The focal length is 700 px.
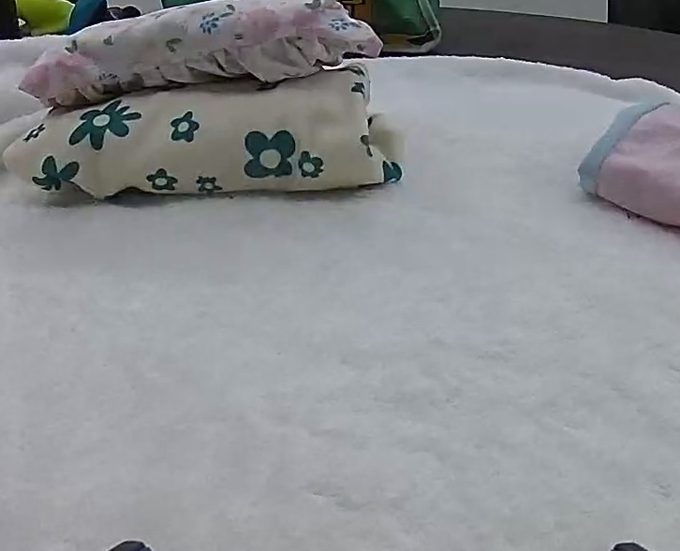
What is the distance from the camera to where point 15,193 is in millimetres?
356

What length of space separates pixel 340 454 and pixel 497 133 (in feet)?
0.878

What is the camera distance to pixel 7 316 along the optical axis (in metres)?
0.246

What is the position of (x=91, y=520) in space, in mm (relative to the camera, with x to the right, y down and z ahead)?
(-63, 59, 160)

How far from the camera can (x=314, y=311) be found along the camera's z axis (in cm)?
23.8

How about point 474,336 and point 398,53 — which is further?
point 398,53

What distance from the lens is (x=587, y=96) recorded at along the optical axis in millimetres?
469

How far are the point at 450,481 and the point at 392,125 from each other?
27.3 cm

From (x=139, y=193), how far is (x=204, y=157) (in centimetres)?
4.8

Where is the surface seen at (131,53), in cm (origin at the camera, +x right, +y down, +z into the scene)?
(-9.6, -10.5, 30.6)

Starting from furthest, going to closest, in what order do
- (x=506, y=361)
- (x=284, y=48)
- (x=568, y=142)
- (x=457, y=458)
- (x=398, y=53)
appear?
1. (x=398, y=53)
2. (x=568, y=142)
3. (x=284, y=48)
4. (x=506, y=361)
5. (x=457, y=458)

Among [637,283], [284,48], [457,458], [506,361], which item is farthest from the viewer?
[284,48]

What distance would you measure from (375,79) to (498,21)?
1.334ft

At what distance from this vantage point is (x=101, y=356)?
220 mm

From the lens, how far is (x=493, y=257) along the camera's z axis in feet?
0.878

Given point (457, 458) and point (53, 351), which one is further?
point (53, 351)

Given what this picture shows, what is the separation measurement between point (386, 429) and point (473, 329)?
0.056 m

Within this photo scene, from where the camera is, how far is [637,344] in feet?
0.711

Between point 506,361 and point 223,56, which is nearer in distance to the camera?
point 506,361

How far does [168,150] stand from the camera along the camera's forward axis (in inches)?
12.14

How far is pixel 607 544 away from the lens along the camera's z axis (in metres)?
0.147

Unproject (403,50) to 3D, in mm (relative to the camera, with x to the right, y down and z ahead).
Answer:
(55, -208, 624)

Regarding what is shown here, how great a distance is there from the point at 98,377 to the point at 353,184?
0.491 feet
